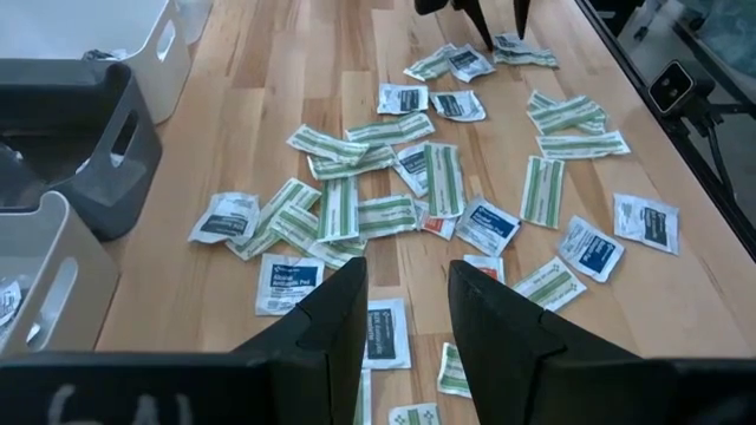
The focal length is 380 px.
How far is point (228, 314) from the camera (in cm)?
28.5
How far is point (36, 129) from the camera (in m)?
0.371
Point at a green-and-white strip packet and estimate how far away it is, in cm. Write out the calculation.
Position in the image: (541, 194)
Edges: (524, 189), (560, 195)
Apparent size = √((560 − 524)² + (195 − 189)²) = 36 px
True size ≈ 3.5 cm
Distance = focal length × true size ÷ apparent size = 380 × 3.5 ÷ 36 = 36.9 cm
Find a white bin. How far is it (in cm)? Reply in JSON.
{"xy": [51, 249], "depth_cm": 22.2}
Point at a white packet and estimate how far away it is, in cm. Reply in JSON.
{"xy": [592, 252], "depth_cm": 32.9}
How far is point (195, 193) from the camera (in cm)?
34.7
